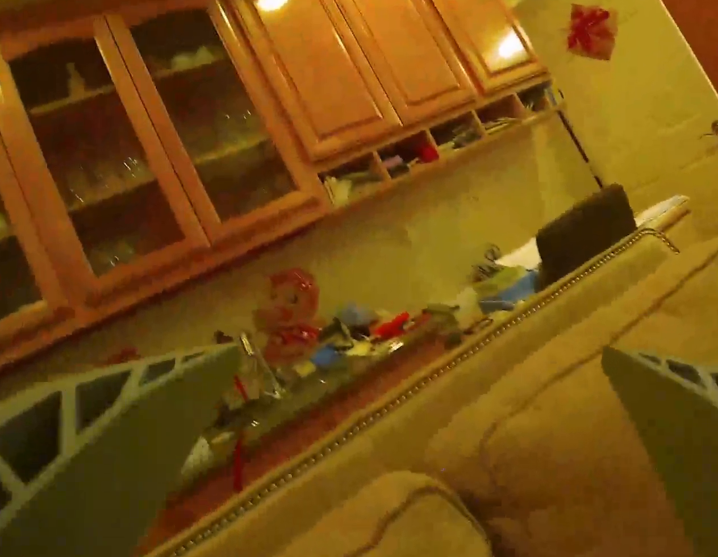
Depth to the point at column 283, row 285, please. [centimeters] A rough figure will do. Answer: Depth: 217 centimeters.
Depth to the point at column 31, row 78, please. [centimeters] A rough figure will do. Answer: Depth: 176 centimeters.
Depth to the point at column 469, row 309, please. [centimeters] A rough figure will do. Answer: Depth: 211 centimeters.
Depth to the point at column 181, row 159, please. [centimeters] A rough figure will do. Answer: Depth: 183 centimeters.
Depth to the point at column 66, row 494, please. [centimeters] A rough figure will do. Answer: Depth: 7 centimeters.
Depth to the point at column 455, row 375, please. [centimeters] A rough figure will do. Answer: Depth: 78 centimeters.
